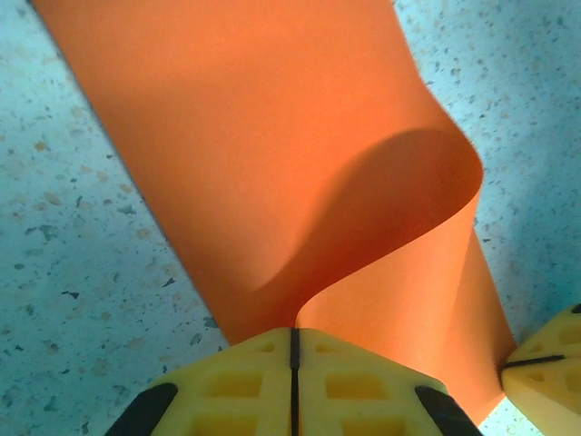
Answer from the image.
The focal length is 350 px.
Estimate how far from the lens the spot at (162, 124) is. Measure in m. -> 0.087
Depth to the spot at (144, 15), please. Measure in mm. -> 84
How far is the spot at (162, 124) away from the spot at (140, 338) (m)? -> 0.053
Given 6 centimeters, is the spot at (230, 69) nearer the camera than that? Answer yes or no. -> no
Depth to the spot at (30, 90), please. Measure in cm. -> 7.7
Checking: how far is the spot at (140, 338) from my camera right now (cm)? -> 8.8
